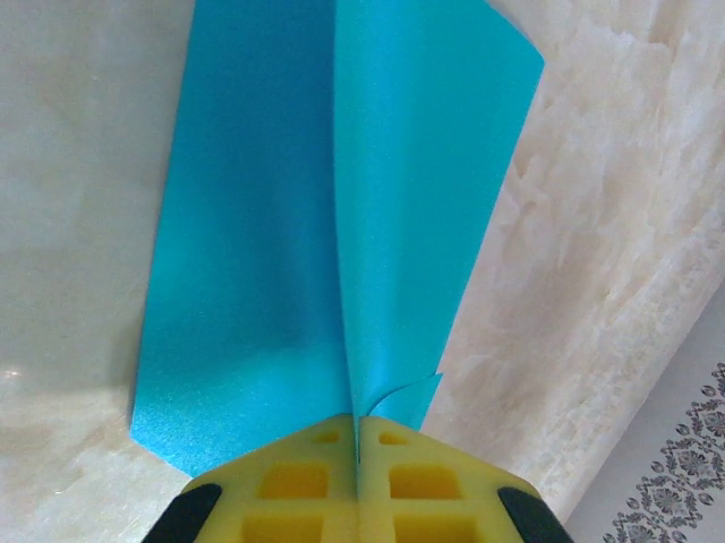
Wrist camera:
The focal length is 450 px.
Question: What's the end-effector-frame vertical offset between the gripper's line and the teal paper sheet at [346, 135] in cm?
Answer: 5.8 cm up.

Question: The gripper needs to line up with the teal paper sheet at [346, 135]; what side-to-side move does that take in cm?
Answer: 0.3 cm left.

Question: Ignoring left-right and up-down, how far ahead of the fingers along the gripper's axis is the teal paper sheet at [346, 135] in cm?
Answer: ~2.6 cm.

